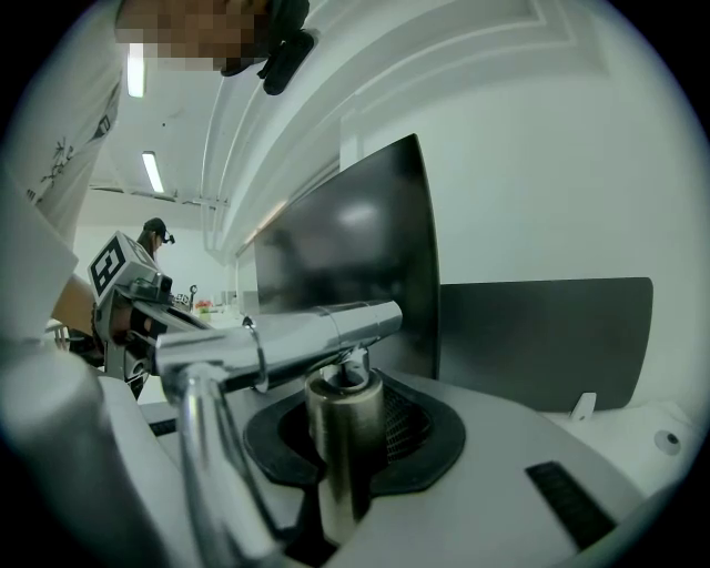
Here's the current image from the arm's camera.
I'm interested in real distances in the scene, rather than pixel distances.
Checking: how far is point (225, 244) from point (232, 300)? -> 6.8 ft
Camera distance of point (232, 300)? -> 4.0 ft
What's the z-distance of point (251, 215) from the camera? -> 4.8 ft
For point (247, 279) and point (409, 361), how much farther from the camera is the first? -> 6.5 ft
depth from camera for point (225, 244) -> 8.4 ft
